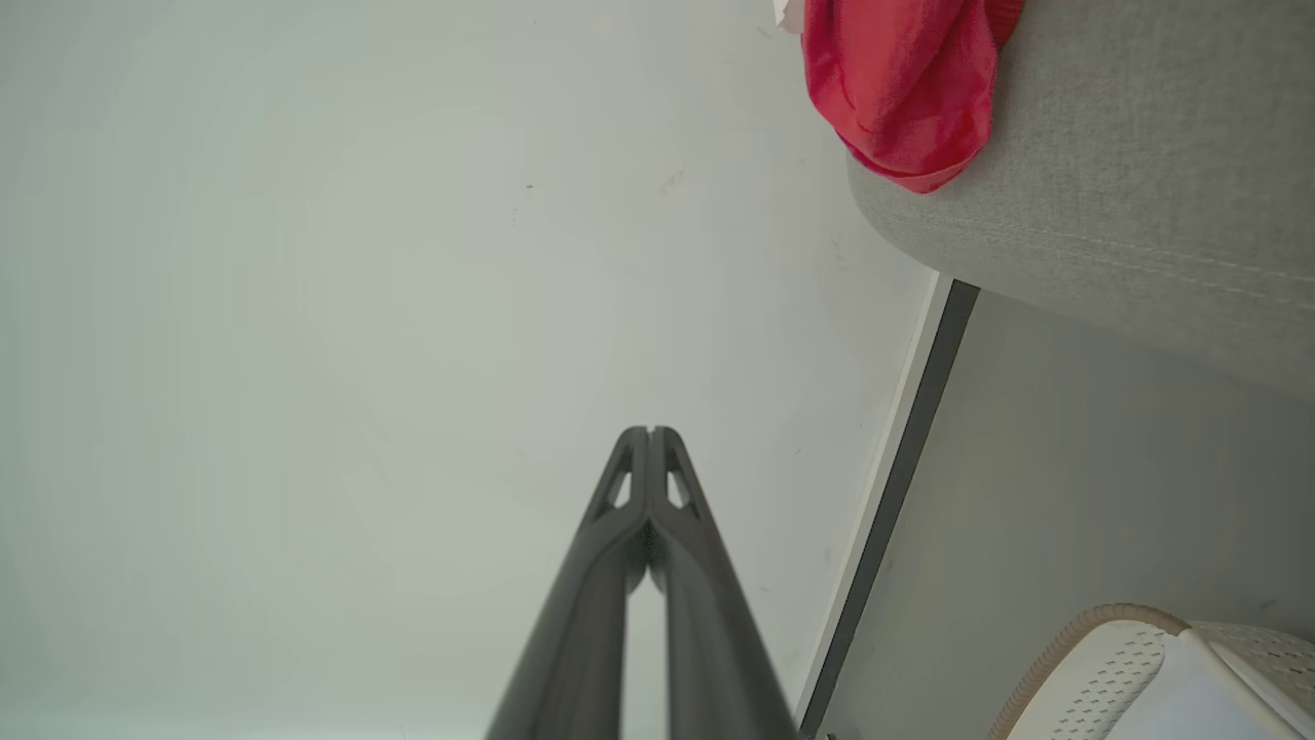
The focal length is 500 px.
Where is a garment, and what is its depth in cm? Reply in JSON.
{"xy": [897, 52], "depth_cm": 19.0}
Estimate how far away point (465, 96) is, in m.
0.543
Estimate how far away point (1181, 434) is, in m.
0.419
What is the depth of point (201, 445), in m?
0.678
